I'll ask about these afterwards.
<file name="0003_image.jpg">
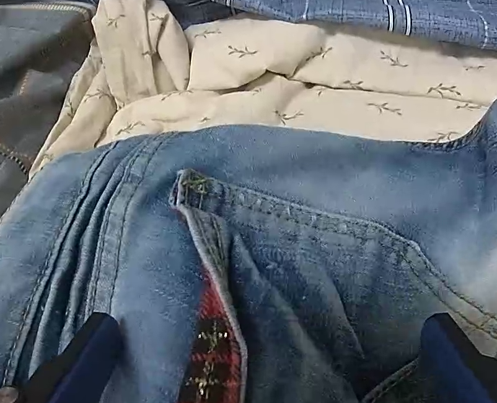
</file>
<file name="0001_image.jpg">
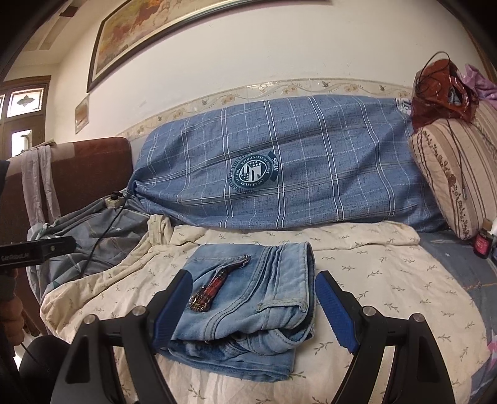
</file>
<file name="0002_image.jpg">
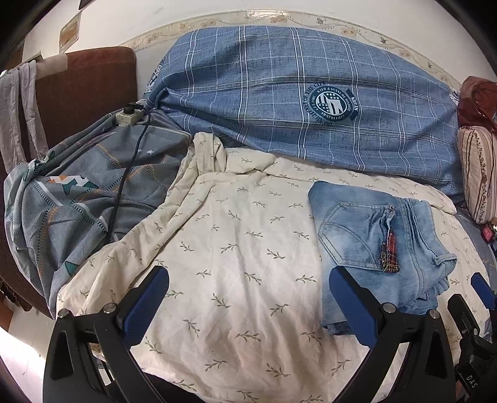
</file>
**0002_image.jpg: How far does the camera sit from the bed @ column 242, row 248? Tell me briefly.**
The bed @ column 242, row 248 sits about 10.6 inches away.

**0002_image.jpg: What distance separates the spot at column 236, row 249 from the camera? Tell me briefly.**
The depth is 10.2 inches.

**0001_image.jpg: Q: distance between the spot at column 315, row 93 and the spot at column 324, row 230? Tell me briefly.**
26.3 inches or so.

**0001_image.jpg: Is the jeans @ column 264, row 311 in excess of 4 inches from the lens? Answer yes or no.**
Yes.

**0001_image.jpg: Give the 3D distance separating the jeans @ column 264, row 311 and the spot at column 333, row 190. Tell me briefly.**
Roughly 16.7 inches in a straight line.

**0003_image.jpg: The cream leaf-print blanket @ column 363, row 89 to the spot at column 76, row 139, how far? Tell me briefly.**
~9.1 inches

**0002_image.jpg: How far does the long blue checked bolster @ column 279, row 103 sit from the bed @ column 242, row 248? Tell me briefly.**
I'd say 15.6 inches.

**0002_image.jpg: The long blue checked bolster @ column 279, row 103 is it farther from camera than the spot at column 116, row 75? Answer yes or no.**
No.

